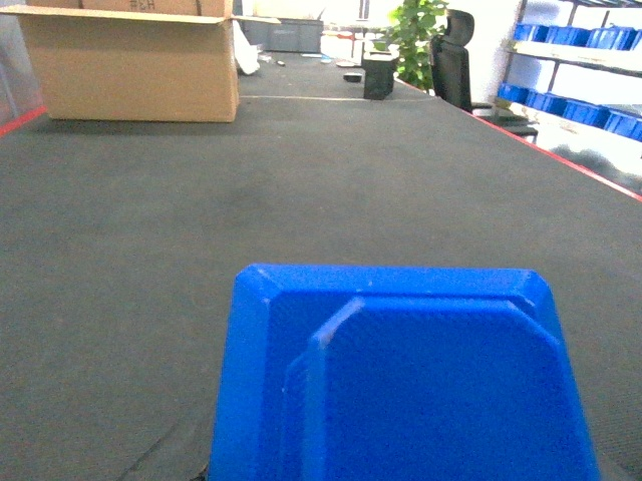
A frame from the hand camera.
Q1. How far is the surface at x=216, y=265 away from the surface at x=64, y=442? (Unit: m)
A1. 0.25

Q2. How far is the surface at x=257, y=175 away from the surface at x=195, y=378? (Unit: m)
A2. 0.49

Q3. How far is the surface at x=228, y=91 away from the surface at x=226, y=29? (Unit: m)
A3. 0.14

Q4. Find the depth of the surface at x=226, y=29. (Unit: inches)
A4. 38

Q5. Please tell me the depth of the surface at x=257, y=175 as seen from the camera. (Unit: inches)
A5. 30

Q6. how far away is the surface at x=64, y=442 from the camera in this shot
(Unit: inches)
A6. 12

